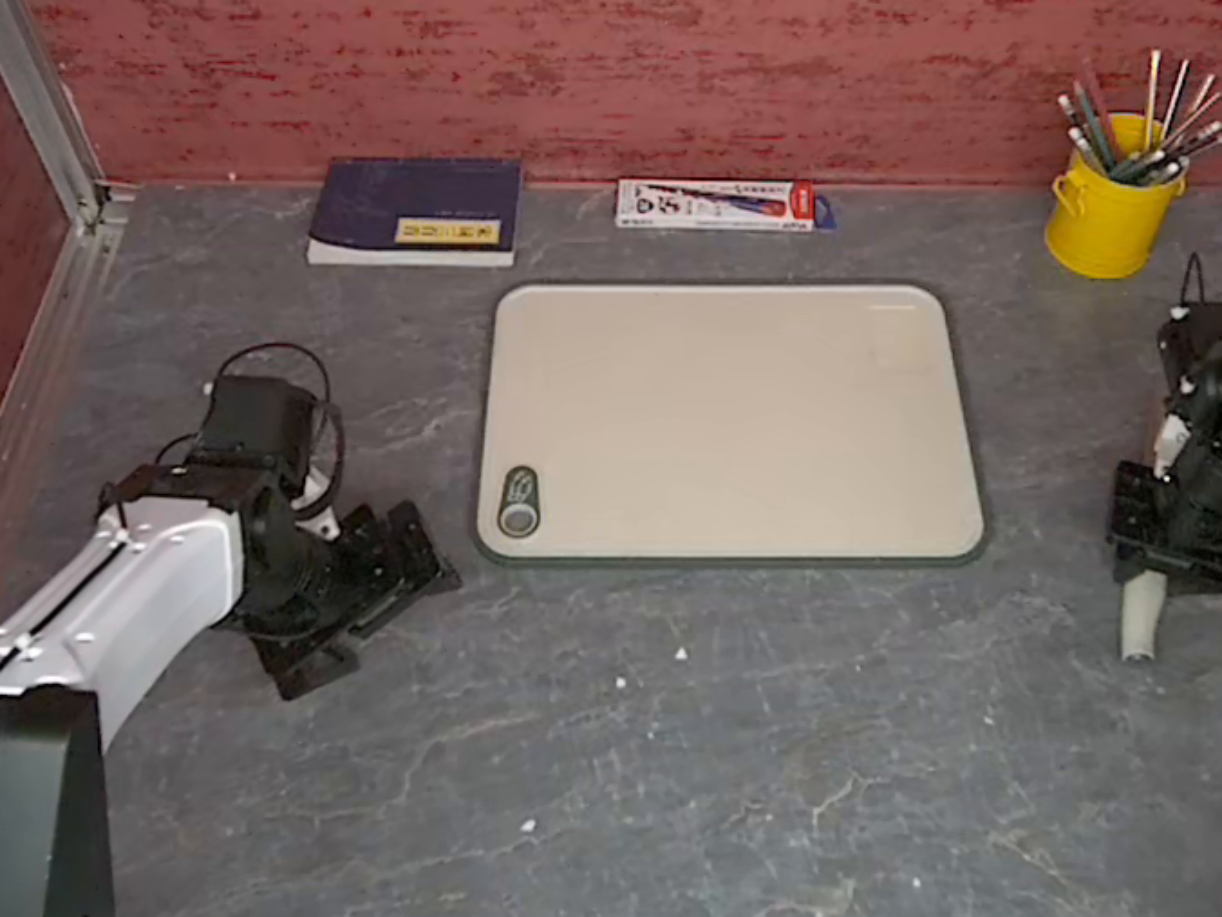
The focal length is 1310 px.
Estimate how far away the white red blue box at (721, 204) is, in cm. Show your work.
Endpoints: (608, 204), (834, 204)
Actual size ≈ 21.1 cm
Size in pixels = 834 − 608 = 226 px
Depth = focal length × actual size / size in pixels = 1310 × 21.1 / 226 = 122.3 cm
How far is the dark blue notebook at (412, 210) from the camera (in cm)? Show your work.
Endpoints: (313, 210), (512, 210)
Actual size ≈ 18.4 cm
Size in pixels = 512 − 313 = 199 px
Depth = focal length × actual size / size in pixels = 1310 × 18.4 / 199 = 121.1 cm
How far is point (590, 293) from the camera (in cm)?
115.3
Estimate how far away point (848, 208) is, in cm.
122.9
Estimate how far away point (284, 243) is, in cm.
119.7
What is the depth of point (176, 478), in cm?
66.8
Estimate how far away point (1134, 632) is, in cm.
93.3
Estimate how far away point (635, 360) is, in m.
1.103
